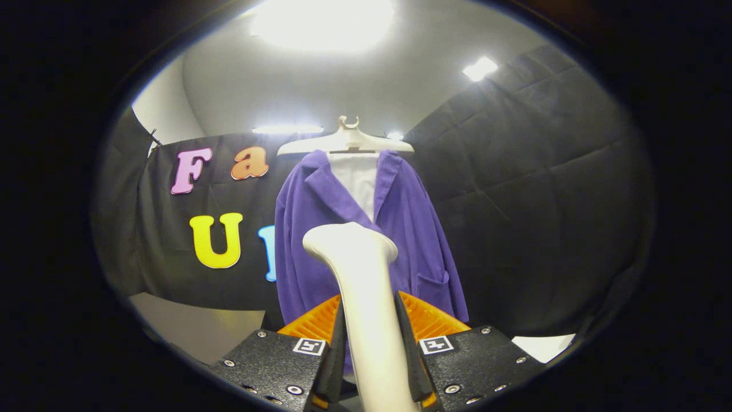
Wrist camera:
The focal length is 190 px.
Operator: Find the distance between the ceiling at x=286, y=86 and the camera. Report lengths in centimeters.
Robot: 163.6 cm
Operator: Find the distance between the garment steamer at x=366, y=297 and the camera. Report lengths in centimeters.
Robot: 11.3 cm
Operator: Find the distance between the white shirt at x=360, y=183 and the camera. Report lengths in centimeters.
Robot: 42.8 cm
Operator: Find the distance between pixel x=508, y=252 and the camera. Report lengths in centimeters.
Robot: 59.4 cm
